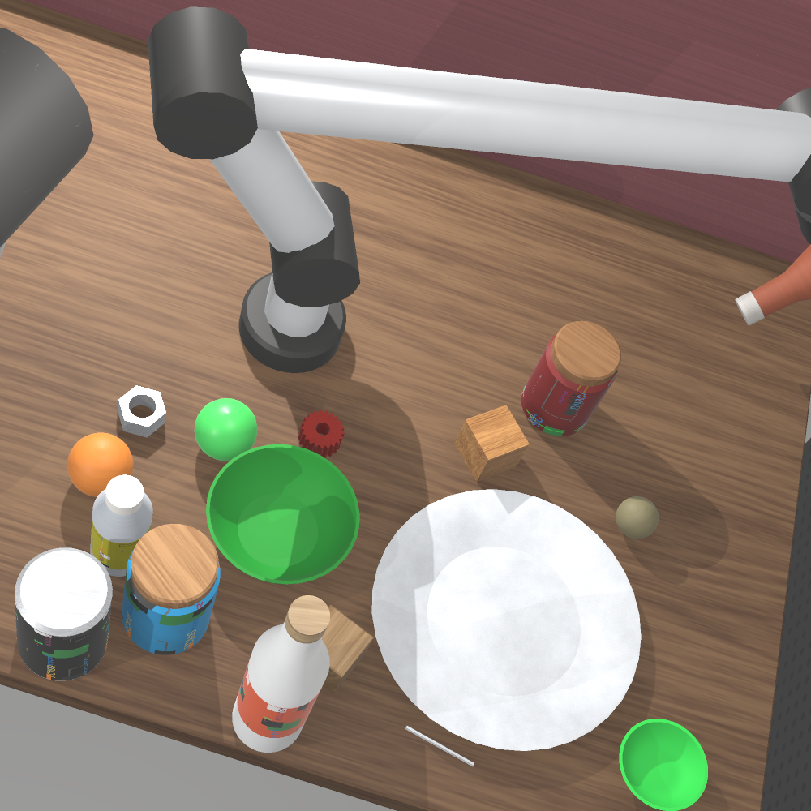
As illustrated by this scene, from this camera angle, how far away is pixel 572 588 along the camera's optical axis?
1.35 meters

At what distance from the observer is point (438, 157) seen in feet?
5.19

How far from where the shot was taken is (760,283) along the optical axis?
5.208ft

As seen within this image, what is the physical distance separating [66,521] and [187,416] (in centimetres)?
15.2

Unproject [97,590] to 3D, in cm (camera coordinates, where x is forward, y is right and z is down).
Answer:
(114.5, -23.9, 14.4)

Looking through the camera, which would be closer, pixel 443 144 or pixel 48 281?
pixel 443 144

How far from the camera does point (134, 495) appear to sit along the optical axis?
118.4 cm

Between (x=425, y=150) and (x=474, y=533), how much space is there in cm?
45.6

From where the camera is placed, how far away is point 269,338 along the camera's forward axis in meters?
1.38

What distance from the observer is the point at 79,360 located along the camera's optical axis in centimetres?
136.8

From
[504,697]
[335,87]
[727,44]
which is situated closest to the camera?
[335,87]

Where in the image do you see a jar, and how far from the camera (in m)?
(571, 378), 1.349 m

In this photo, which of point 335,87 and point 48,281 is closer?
point 335,87

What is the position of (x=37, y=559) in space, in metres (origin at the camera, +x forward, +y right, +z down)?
(1.147, -0.287, 0.120)

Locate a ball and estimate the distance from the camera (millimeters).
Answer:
[98,462], 1260 millimeters

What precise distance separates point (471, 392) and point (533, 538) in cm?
16.6

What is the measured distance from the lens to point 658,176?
1.55 m

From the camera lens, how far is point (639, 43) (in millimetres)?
1412

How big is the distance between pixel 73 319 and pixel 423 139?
42.5 cm
